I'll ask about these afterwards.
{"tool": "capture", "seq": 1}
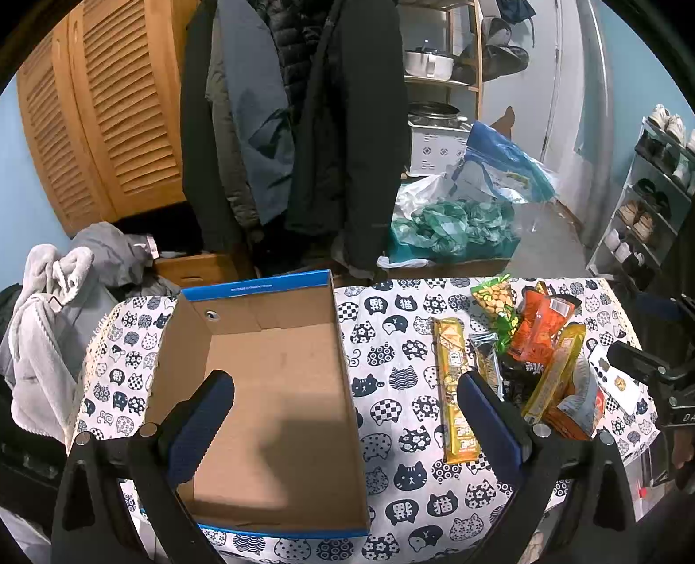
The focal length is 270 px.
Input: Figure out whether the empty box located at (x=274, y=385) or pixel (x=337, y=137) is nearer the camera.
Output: Weighing pixel (x=337, y=137) against the empty box located at (x=274, y=385) for camera distance, the nearer is the empty box located at (x=274, y=385).
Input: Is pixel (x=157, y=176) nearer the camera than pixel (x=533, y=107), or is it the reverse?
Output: Of pixel (x=157, y=176) and pixel (x=533, y=107), the shallower in depth is pixel (x=157, y=176).
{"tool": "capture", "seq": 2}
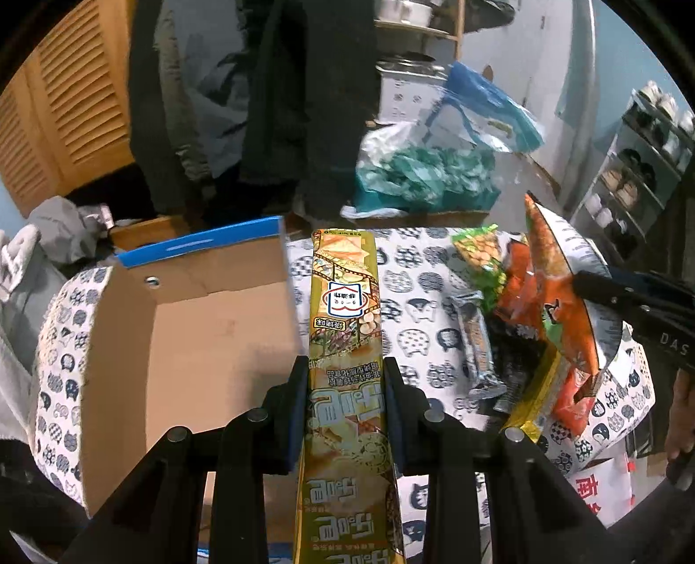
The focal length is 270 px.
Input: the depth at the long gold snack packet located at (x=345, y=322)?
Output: Judging by eye, the long gold snack packet located at (x=345, y=322) is 0.120 m from the camera.
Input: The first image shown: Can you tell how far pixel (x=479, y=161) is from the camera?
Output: From the lens, pixel (x=479, y=161) is about 0.487 m away.
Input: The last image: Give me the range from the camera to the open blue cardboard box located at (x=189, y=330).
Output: The distance between the lens and the open blue cardboard box located at (x=189, y=330) is 0.313 m.
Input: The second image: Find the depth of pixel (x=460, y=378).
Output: The depth of pixel (x=460, y=378) is 0.293 m.
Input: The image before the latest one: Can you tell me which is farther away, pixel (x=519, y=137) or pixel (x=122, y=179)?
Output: In terms of distance to the camera, between pixel (x=519, y=137) and pixel (x=122, y=179) the larger belongs to pixel (x=519, y=137).
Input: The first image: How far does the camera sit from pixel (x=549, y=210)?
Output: The distance from the camera to pixel (x=549, y=210) is 1.403 m.
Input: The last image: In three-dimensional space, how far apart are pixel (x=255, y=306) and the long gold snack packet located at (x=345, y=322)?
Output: The real-world distance between pixel (x=255, y=306) and the long gold snack packet located at (x=345, y=322) is approximately 0.249 m.
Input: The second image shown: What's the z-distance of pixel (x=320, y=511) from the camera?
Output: The scene depth at pixel (x=320, y=511) is 0.069 m.
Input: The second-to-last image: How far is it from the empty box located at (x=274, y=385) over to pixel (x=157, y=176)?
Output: A string stretched from the empty box located at (x=274, y=385) to pixel (x=157, y=176) would measure 0.658 m.
